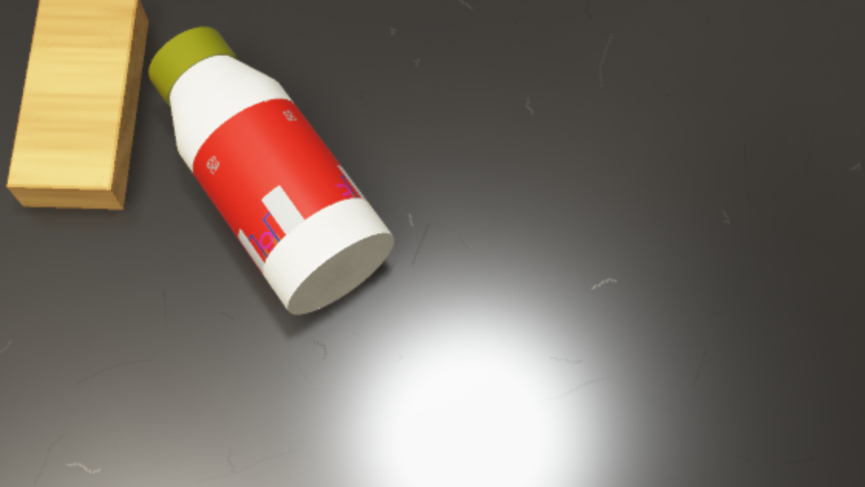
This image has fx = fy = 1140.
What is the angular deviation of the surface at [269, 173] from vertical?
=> 82 degrees.
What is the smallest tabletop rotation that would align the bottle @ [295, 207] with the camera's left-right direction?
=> 54 degrees.
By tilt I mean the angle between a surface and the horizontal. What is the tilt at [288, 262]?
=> 42 degrees.
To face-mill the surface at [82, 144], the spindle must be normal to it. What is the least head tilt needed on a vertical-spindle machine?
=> 0 degrees.
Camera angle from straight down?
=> 21 degrees.
